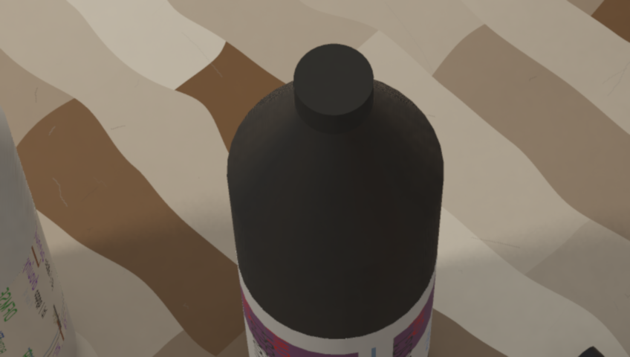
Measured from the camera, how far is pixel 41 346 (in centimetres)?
102.1

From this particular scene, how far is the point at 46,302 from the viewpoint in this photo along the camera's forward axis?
1.001 metres

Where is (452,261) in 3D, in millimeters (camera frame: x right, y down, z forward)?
(71, 42, 1113)

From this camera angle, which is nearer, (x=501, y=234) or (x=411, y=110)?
(x=411, y=110)

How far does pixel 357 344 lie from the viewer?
93.9 cm

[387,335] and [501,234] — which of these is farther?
[501,234]

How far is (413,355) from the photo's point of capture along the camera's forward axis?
99.6 centimetres

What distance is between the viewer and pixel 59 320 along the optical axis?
1037 mm

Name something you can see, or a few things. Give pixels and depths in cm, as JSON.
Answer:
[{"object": "bottle", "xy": [336, 214], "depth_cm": 84.4}]

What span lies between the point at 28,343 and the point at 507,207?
0.268 metres

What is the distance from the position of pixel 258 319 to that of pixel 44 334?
0.119 m

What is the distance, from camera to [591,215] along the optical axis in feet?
3.682

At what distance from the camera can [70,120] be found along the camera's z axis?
115.1 cm

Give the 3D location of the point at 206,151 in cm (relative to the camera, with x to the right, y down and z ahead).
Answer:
(-5.7, -1.4, 114.1)

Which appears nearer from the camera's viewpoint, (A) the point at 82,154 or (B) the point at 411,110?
(B) the point at 411,110

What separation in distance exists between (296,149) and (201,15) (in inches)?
14.04

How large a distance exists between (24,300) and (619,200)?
1.081 feet

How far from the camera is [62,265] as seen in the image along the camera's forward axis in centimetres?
111.6
